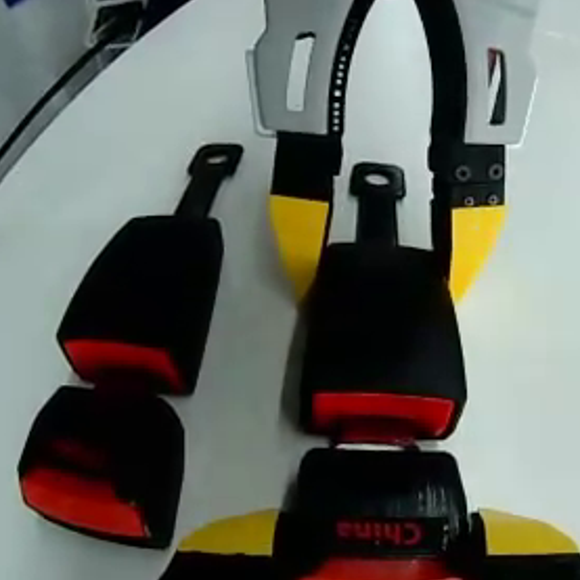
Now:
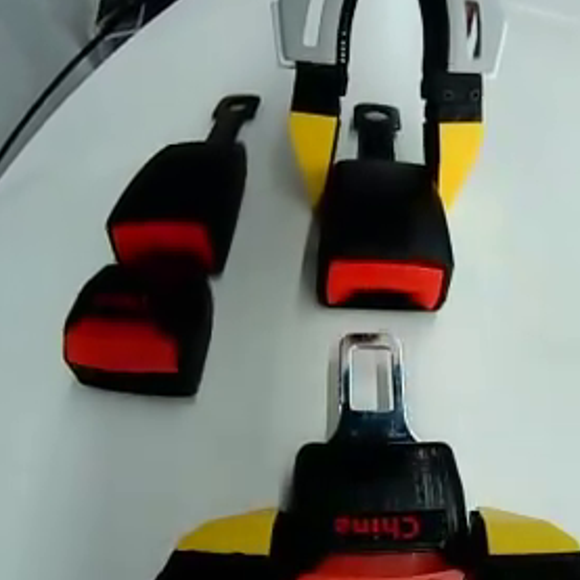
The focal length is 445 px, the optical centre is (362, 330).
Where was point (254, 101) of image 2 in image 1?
[236, 152]
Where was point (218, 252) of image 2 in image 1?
[187, 372]
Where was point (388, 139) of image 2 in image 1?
[391, 209]
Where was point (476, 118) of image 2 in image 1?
[496, 200]
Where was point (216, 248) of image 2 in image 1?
[184, 369]
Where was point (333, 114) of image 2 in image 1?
[324, 197]
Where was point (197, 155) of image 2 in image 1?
[165, 234]
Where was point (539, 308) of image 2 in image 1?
[556, 426]
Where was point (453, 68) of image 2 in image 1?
[470, 137]
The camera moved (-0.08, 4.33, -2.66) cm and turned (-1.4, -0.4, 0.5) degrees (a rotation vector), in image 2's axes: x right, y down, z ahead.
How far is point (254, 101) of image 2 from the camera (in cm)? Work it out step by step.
Match in image 1: (236, 152)
Lens distortion: too large to triangulate
Depth by eye ≈ 25.7 cm
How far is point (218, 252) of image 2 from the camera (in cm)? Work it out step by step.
Match in image 1: (187, 372)
Lens distortion: too large to triangulate
Depth by eye ≈ 17.2 cm
